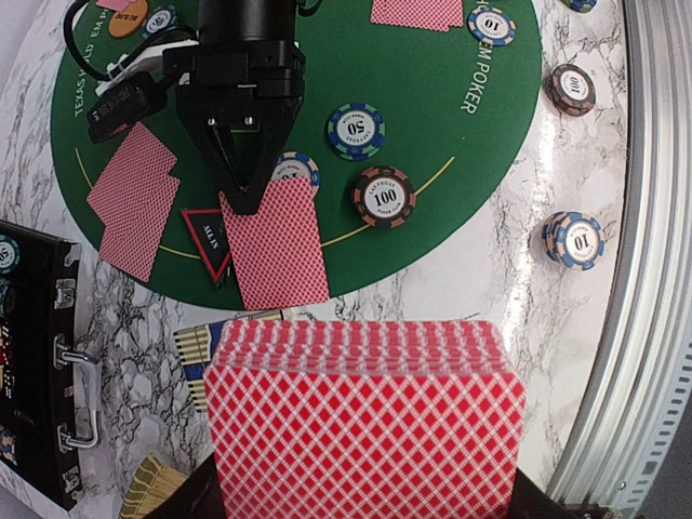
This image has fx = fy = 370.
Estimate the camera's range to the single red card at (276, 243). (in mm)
Approximately 240 mm
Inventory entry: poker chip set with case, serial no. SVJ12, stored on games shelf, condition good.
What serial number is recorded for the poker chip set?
SVJ12
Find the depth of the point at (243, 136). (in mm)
Approximately 255 mm
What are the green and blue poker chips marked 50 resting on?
the green poker mat
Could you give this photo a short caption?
A robot gripper handles red-backed playing cards over a green poker mat scattered with chips.
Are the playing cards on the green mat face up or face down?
They are face down, showing their red patterned backs.
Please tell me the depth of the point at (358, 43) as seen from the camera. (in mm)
Approximately 247 mm
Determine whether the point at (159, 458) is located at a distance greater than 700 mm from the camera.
No
